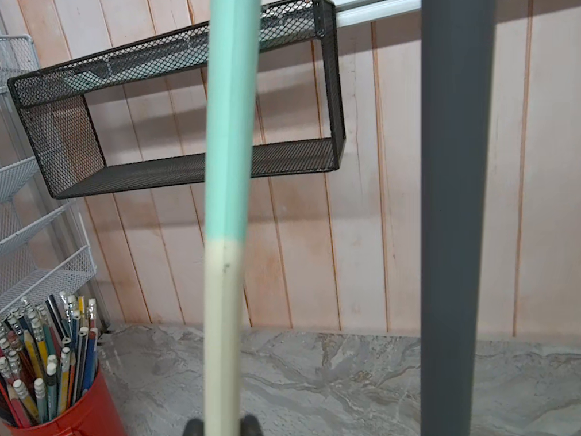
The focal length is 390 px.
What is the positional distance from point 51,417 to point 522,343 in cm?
50.1

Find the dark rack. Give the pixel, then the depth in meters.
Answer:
[329,93], 0.321 meters

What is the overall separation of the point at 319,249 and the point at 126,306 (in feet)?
1.142

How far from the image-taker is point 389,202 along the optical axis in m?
0.490

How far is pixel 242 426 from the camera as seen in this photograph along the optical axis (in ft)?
0.287

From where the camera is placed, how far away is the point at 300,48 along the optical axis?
0.439 m

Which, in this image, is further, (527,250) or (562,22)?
(527,250)

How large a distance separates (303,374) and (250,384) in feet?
0.211

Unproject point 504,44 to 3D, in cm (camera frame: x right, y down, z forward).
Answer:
(20.5, -15.9, 41.7)

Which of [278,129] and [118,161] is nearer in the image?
[278,129]

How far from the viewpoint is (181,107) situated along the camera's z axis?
1.597ft

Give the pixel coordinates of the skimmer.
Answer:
(227,102)

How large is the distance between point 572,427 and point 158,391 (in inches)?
16.87

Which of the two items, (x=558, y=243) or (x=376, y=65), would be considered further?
(x=558, y=243)

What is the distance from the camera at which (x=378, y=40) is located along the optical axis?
0.427 metres

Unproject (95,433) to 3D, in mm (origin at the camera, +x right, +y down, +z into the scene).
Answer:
(-183, 189, 338)

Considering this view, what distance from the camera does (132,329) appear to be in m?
0.590

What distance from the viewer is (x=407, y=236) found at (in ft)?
1.646

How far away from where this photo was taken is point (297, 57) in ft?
1.458
